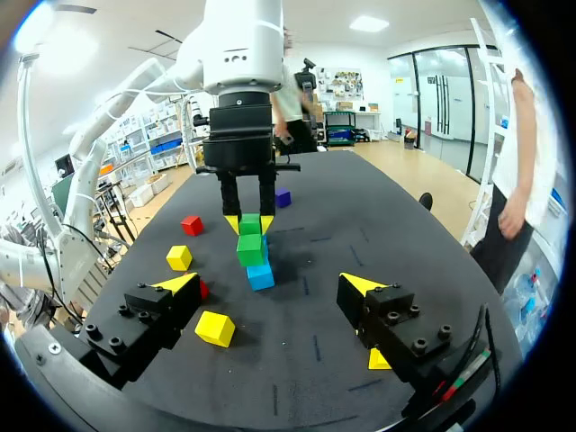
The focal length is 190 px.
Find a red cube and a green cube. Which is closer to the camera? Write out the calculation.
Red cube: at (193, 227), depth ~ 35.0 cm
Green cube: at (250, 245), depth ~ 22.8 cm
Depths: 22.8 < 35.0
Closer to the camera: green cube
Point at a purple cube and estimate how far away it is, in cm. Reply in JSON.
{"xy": [283, 193], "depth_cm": 40.1}
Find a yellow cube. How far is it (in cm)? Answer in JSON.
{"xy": [214, 328], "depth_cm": 16.0}
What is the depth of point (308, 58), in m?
3.243
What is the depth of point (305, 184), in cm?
50.1
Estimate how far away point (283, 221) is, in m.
0.366
